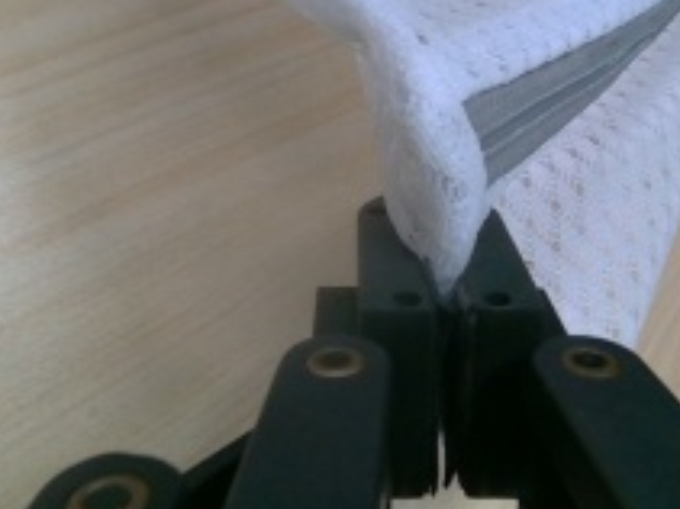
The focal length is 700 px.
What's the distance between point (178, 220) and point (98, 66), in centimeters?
3.5 centimeters
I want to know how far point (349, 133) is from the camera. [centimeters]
17.1 centimeters
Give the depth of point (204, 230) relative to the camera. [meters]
0.142 meters
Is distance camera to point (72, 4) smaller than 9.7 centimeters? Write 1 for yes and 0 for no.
0
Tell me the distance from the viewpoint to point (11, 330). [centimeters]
11.7 centimeters
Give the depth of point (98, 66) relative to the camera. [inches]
5.4 inches
